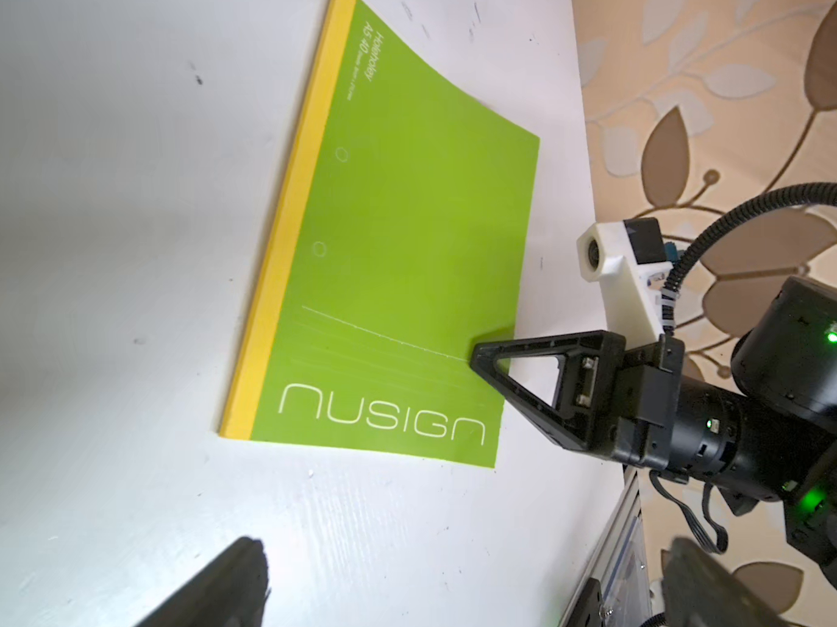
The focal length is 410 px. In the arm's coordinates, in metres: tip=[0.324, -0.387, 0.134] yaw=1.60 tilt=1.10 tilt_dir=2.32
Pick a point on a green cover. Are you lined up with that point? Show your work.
Green cover: at (404, 278)
Spot straight below the gripper: (228, 494)
Gap right in the image ≈ 0.087 m
Gap up in the image ≈ 0.098 m
Image right, in the arm's axes = (cos(yaw), sin(yaw)) = (cos(1.60), sin(1.60)) = (-0.029, 1.000)
Image up, in the arm's axes = (-sin(yaw), cos(yaw)) = (-1.000, -0.029)
Move = gap right × image right + gap up × image up = 0.087 × (-0.029, 1.000) + 0.098 × (-1.000, -0.029) = (-0.101, 0.084) m
Goal = tip + move = (0.324, -0.387) + (-0.101, 0.084) = (0.223, -0.303) m
Length of the move = √((-0.101)² + 0.084²) = 0.131 m
Lined up (within 0.02 m)? 0.131 ≥ 0.02, so no
